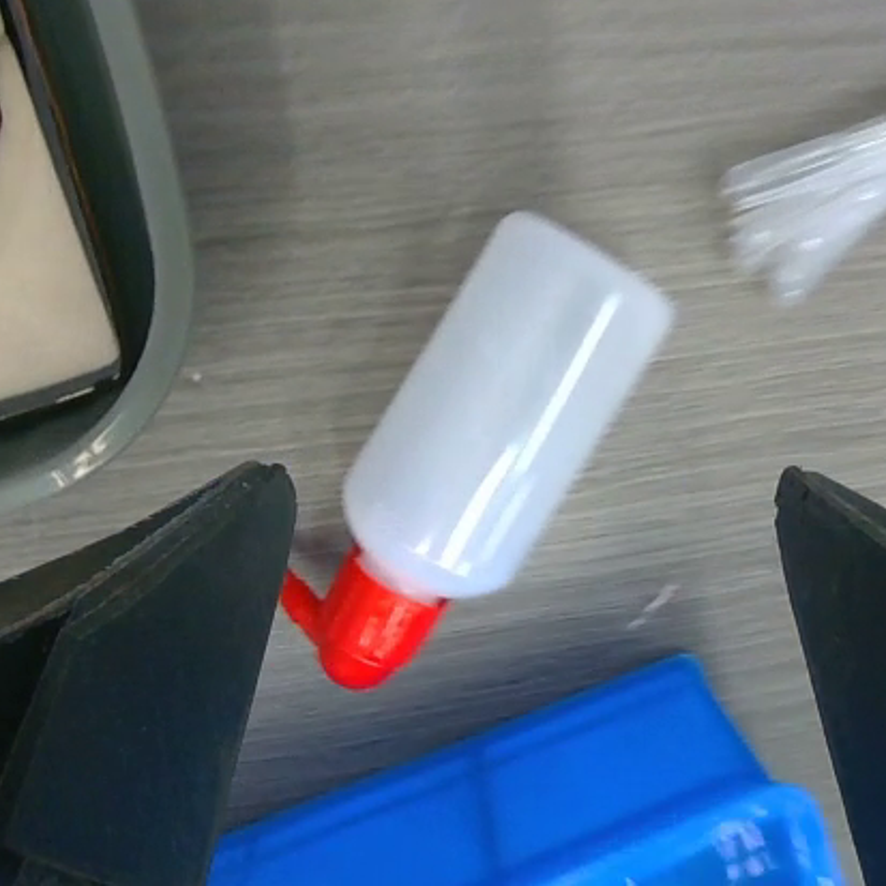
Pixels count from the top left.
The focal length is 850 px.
Looking down the gripper's axis, the fingertips are behind the white squeeze bottle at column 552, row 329 by 7.3 cm.
Looking down the gripper's axis, the fingertips are behind the red cap by 1.9 cm.
The horizontal offset in the image from the tool tip to the red cap is 5.0 cm left.
The sideways correction needed to align the end effector with the white squeeze bottle is 0.4 cm right.
To line up with the blue bin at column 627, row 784, the gripper must shift right.
